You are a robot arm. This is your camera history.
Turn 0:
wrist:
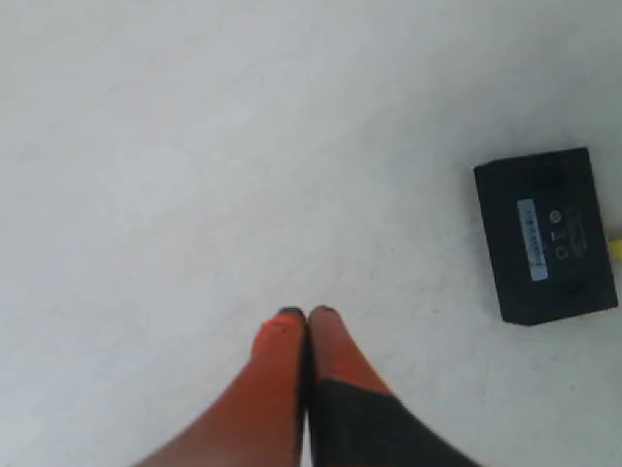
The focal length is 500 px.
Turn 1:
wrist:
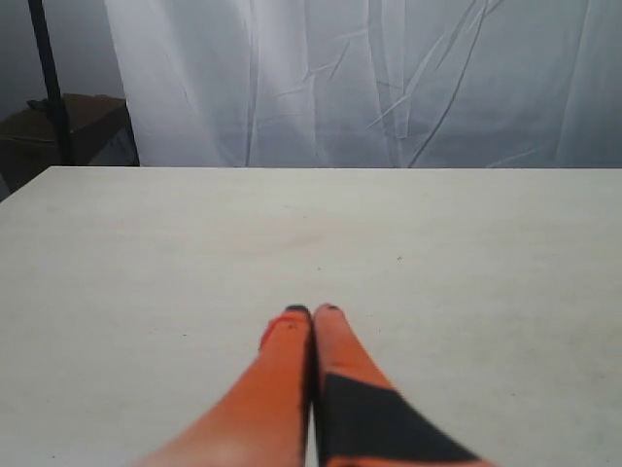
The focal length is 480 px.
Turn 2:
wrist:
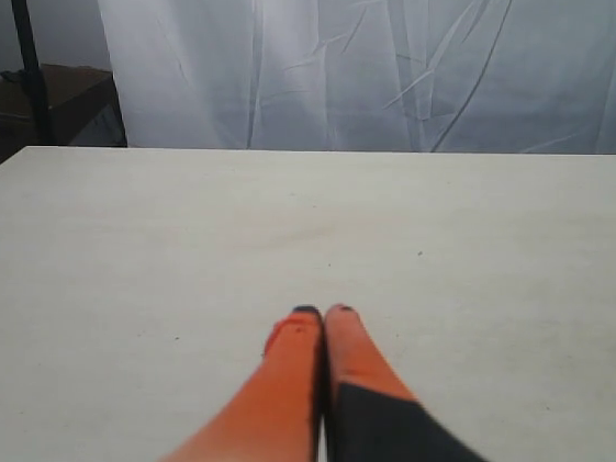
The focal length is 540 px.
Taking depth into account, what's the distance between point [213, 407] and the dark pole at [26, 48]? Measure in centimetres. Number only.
63.5

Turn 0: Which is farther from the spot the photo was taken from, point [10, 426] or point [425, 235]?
point [425, 235]

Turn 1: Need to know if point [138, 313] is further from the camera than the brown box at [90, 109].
No

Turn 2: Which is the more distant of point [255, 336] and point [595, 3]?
point [595, 3]

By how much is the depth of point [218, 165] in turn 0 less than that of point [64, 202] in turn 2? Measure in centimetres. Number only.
34.2

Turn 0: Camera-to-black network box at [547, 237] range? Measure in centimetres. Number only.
25.0

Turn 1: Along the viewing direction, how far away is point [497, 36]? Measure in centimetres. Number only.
72.1

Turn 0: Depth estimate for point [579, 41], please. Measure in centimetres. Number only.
28.6

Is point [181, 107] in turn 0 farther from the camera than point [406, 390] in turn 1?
No

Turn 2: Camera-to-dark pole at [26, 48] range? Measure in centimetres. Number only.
75.2

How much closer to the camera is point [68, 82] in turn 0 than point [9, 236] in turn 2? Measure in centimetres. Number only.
30.2

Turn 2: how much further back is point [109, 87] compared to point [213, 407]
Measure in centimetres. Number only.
60.3

